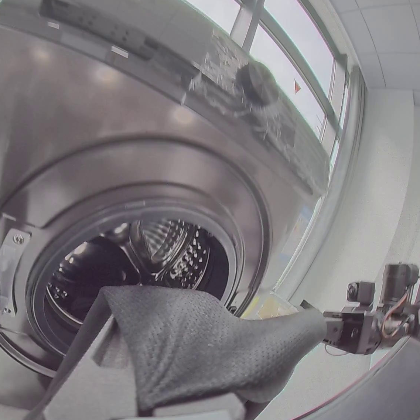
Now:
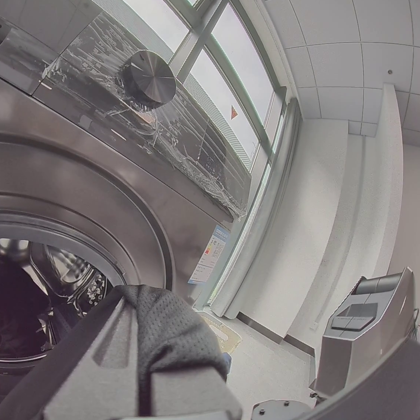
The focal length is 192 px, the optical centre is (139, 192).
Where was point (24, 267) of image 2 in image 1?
[122, 247]
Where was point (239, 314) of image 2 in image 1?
[303, 302]
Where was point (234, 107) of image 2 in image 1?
[297, 81]
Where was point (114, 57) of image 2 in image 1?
[232, 66]
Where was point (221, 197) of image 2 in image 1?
[309, 180]
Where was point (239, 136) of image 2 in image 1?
[304, 111]
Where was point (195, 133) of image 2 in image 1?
[289, 124]
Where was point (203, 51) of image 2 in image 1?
[259, 26]
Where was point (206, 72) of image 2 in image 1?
[265, 47]
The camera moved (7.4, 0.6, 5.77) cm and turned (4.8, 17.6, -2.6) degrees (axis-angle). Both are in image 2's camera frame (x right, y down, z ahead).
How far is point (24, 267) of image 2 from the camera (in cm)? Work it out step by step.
Match in image 1: (122, 247)
Lens distortion: too large to triangulate
Estimated depth ≈ 42.2 cm
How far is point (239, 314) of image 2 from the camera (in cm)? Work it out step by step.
Match in image 1: (303, 302)
Lens distortion: too large to triangulate
Estimated depth ≈ 181.3 cm
